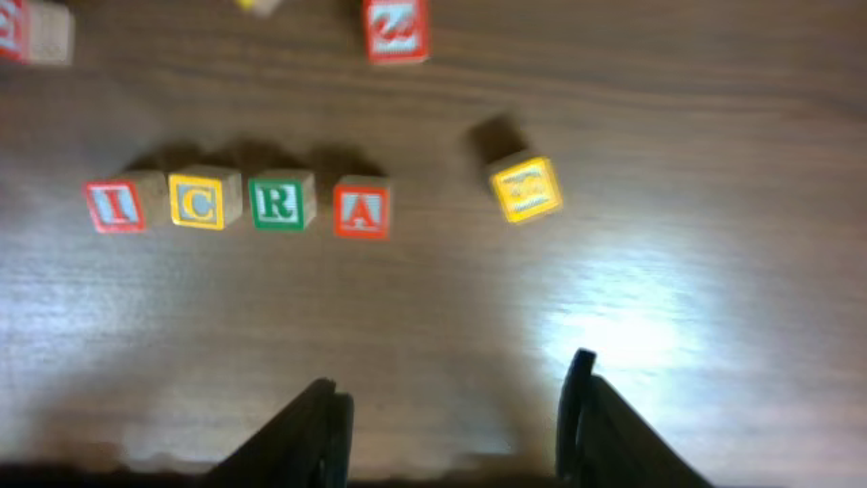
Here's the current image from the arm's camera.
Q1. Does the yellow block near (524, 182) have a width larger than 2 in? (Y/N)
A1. N

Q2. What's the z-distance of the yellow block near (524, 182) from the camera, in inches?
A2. about 10 in

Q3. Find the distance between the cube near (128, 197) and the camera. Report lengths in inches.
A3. about 10 in

